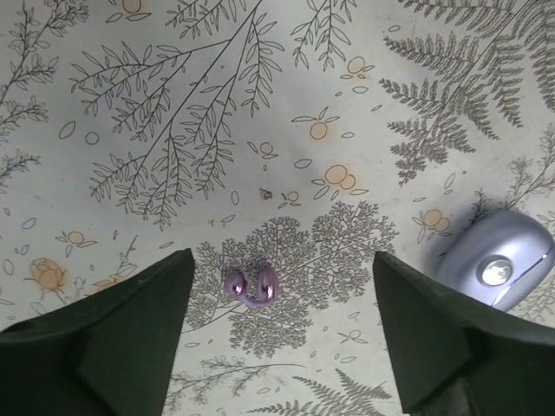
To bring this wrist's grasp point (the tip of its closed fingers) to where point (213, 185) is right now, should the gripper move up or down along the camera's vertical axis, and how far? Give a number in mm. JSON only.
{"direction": "up", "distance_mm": 31}

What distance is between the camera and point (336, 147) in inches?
7.21

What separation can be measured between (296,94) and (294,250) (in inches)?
3.22

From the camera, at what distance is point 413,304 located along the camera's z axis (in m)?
0.101

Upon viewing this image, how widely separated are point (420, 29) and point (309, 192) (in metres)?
0.090

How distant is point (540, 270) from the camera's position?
184 millimetres

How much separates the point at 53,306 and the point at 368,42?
217mm

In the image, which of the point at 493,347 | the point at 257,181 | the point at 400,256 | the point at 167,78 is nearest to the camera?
the point at 493,347

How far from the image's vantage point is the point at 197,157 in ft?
0.599

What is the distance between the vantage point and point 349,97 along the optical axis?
0.174 meters

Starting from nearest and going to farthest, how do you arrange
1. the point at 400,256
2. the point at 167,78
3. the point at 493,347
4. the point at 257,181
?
the point at 493,347 → the point at 167,78 → the point at 257,181 → the point at 400,256

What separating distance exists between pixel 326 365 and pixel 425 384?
15.8 centimetres

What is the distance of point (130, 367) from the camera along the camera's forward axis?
0.092 metres

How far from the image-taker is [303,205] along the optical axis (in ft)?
0.638

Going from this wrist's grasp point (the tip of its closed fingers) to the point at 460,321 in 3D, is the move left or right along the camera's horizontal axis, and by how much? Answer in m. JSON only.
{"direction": "right", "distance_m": 0.037}

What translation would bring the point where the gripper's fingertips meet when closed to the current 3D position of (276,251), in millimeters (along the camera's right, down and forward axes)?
(-2, 4, 55)

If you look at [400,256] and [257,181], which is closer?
[257,181]

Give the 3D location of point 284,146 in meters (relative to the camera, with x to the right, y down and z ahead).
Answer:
(0.003, -0.030, 0.182)

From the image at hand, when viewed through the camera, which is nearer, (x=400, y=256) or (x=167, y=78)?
(x=167, y=78)

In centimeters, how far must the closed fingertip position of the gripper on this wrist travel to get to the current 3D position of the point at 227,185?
5.7

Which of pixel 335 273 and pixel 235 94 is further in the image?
pixel 335 273

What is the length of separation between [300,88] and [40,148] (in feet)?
0.413

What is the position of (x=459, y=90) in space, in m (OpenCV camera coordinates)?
(0.086, -0.056, 0.175)

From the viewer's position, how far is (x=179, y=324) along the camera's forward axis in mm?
130

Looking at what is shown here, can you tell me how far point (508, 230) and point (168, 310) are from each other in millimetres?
162

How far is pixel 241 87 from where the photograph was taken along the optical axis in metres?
0.171

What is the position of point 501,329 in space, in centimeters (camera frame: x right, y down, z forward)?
(4.3, 2.3, 7.0)
